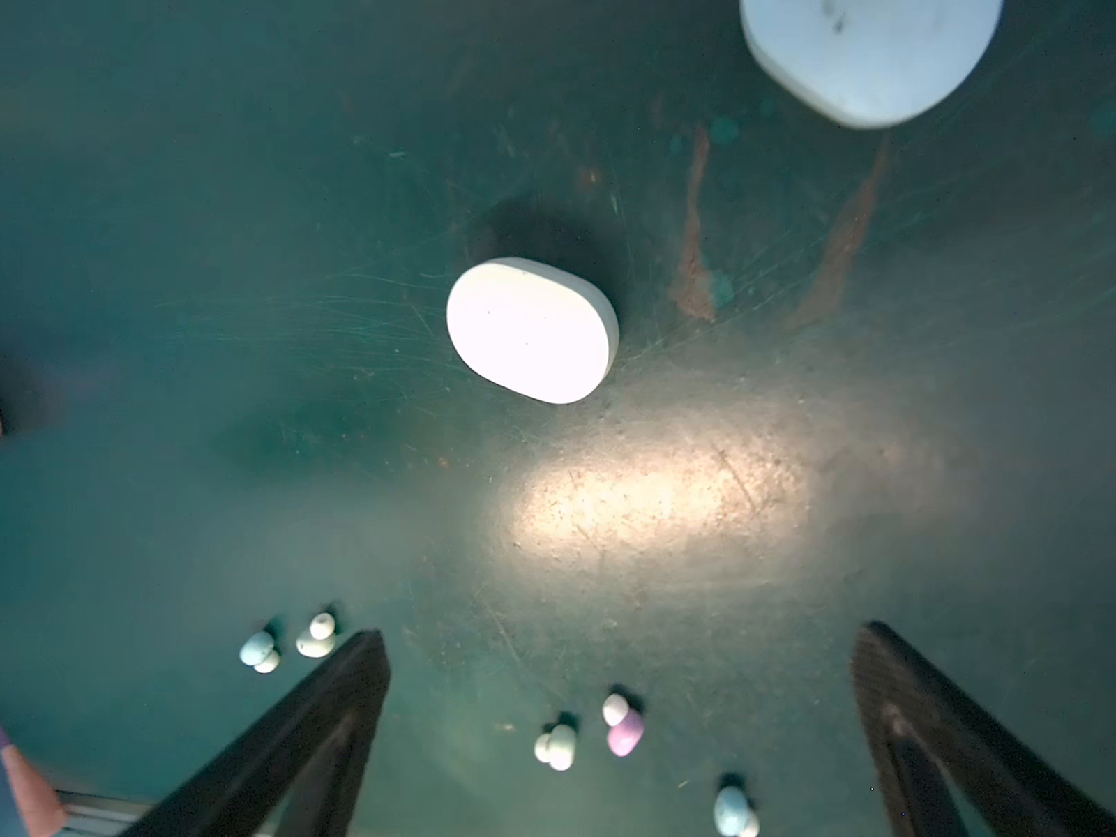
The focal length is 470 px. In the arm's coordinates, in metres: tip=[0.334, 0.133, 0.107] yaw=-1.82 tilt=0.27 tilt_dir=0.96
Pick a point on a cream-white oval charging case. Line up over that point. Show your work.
Cream-white oval charging case: pixel (533, 326)
Going straight down, the gripper lands at: (668, 437)
Offset right in the picture ≈ -0.044 m
Offset up in the picture ≈ 0.044 m
Picture right, in the arm's axes = (cos(yaw), sin(yaw)) = (cos(-1.82), sin(-1.82)) = (-0.247, -0.969)
Picture up, in the arm's axes = (-sin(yaw), cos(yaw)) = (0.969, -0.247)
Move = offset right × picture right + offset up × picture up = -0.044 × (-0.247, -0.969) + 0.044 × (0.969, -0.247) = (0.054, 0.032) m
New position = tip + move = (0.334, 0.133) + (0.054, 0.032) = (0.388, 0.165) m
Length of the move = √(0.054² + 0.032²) = 0.063 m
Lined up to begin with (within 0.02 m)? 0.063 ≥ 0.02, so no
